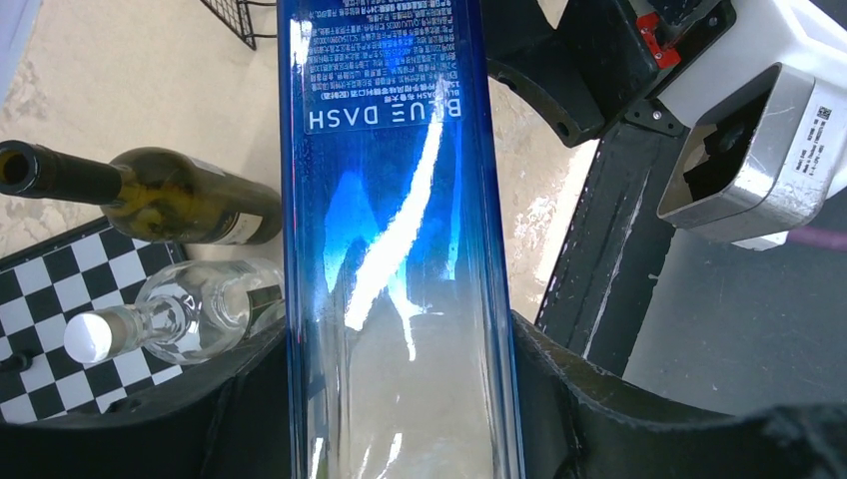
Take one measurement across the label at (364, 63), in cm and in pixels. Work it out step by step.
True size ≈ 4.4 cm
Edge pixels: (302, 69), (455, 55)
Apparent size = √((455 − 302)² + (69 − 55)²) = 154 px
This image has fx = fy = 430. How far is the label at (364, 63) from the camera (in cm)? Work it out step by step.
Distance from the camera = focal length × true size / apparent size = 430 × 4.4 / 154 = 12.3 cm
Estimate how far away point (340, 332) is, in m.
0.112
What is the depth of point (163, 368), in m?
0.489
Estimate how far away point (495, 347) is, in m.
0.110
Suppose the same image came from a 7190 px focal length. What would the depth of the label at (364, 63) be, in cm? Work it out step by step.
Distance from the camera = focal length × true size / apparent size = 7190 × 4.4 / 154 = 205.4 cm
